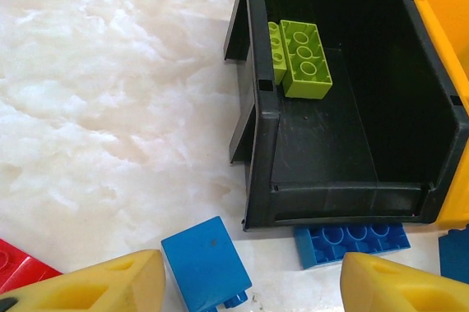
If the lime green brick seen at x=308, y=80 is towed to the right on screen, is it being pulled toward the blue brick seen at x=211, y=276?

no

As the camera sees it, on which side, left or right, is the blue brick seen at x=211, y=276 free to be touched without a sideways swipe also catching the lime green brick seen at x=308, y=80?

left

